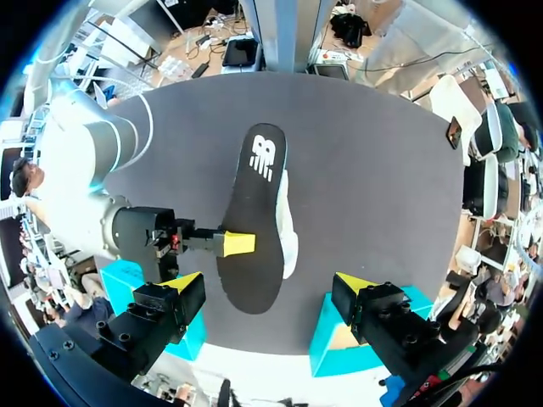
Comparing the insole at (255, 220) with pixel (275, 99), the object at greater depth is pixel (275, 99).
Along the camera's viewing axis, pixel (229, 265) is 8.6 inches out.
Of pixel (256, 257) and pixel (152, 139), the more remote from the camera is pixel (152, 139).
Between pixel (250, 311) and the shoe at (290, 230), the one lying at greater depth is the shoe at (290, 230).
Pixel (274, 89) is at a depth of 16.6 inches.
